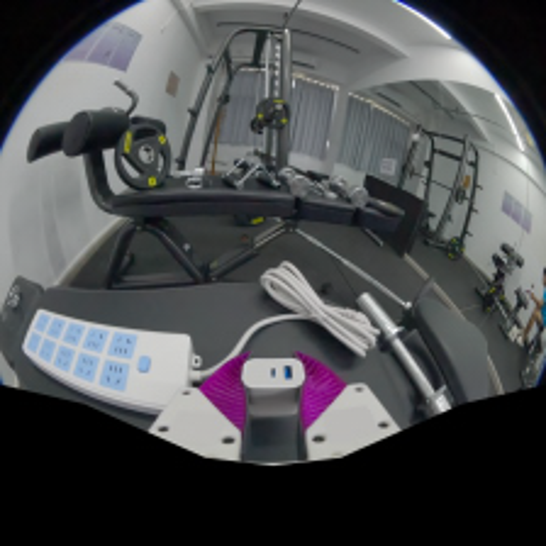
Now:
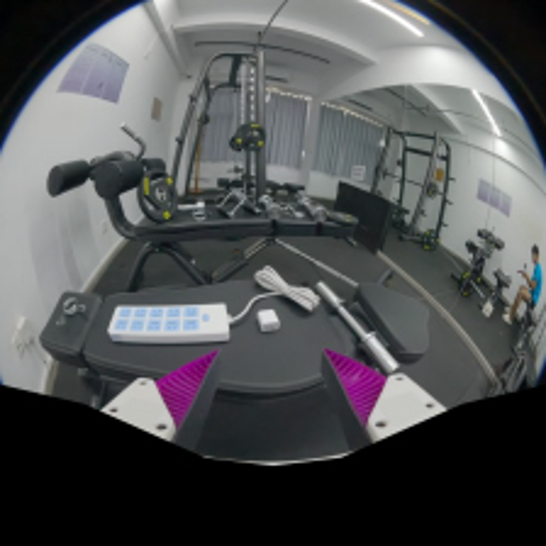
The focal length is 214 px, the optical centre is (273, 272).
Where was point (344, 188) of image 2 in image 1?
[373, 182]
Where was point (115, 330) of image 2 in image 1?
[28, 348]
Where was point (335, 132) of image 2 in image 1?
[362, 125]
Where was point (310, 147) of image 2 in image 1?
[336, 138]
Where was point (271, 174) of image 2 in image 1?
[293, 161]
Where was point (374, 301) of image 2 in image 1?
[440, 330]
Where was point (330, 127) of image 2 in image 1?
[357, 120]
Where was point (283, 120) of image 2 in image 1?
[309, 108]
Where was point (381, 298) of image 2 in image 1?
[446, 325]
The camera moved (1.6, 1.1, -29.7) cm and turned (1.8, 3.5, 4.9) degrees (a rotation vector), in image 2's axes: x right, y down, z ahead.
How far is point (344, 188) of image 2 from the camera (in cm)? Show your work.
Match in image 1: (373, 182)
Lens distortion: too large to triangulate
Depth ≈ 288.2 cm
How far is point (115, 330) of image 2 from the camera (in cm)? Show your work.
Match in image 1: (28, 348)
Lens distortion: too large to triangulate
Depth ≈ 37.1 cm
